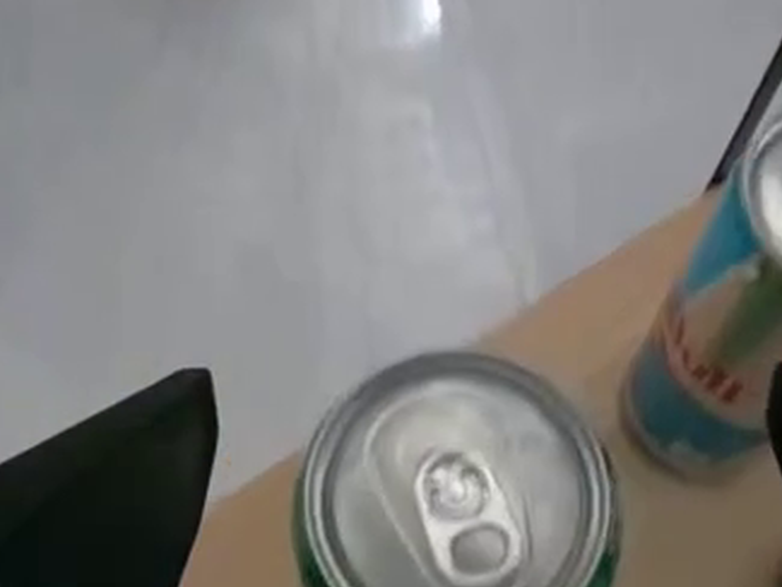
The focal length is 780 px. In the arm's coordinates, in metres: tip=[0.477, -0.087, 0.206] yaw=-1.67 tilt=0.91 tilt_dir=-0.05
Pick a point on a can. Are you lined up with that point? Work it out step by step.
Can: pixel (458, 532)
Where the gripper would land if lowered straight down: (494, 493)
Gap right in the image ≈ -0.007 m
Gap up in the image ≈ -0.007 m
Image right, in the arm's axes = (cos(yaw), sin(yaw)) = (cos(-1.67), sin(-1.67)) = (-0.099, -0.995)
Image up, in the arm's axes = (-sin(yaw), cos(yaw)) = (0.995, -0.099)
Move = gap right * image right + gap up * image up = -0.007 * (-0.099, -0.995) + (-0.007) * (0.995, -0.099) = (-0.006, 0.008) m
Goal = tip + move = (0.477, -0.087) + (-0.006, 0.008) = (0.471, -0.079) m
Distance to move = sqrt((-0.006)^2 + 0.008^2) = 0.010 m
Lined up (within 0.02 m)? 0.010 < 0.02, so yes
